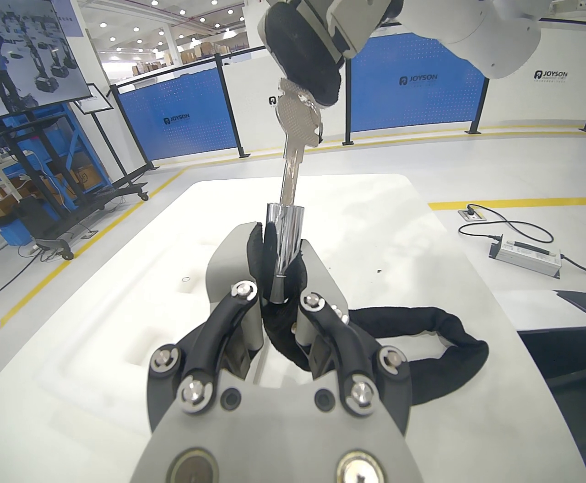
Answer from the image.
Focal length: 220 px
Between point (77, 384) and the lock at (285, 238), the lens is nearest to the lock at (285, 238).
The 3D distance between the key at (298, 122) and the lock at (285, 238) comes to 0.06 m.
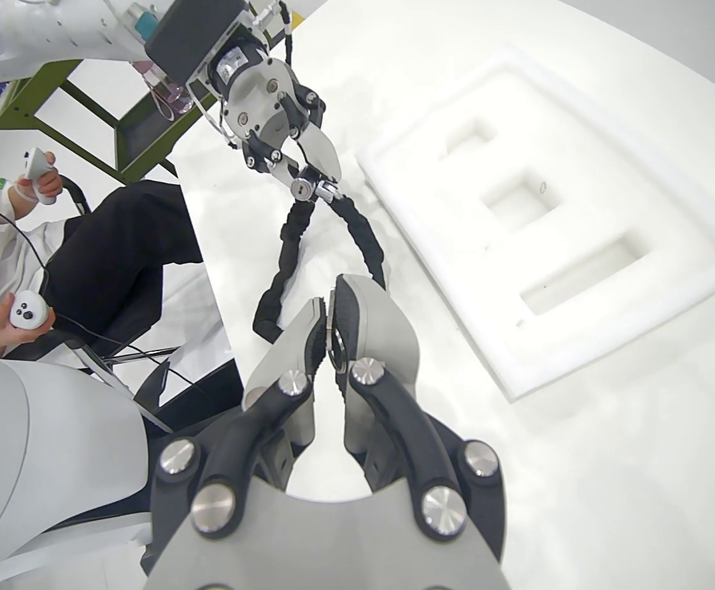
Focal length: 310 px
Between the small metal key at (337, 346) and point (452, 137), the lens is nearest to the small metal key at (337, 346).
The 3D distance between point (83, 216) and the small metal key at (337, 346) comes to 0.95 m.
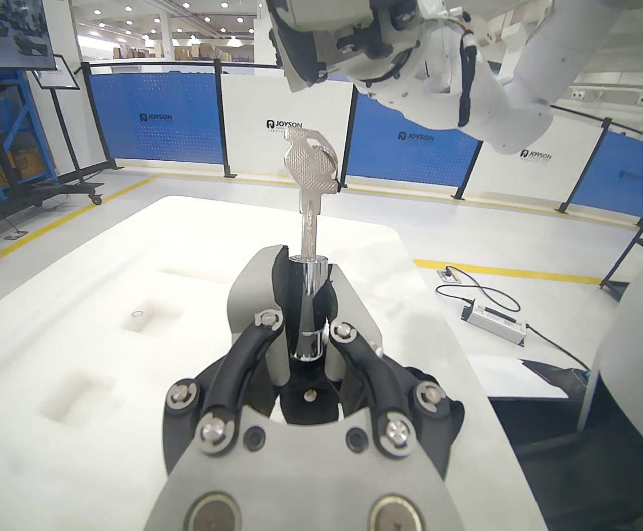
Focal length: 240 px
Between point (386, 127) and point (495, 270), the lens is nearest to point (495, 270).
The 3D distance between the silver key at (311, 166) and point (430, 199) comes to 3.15 m.
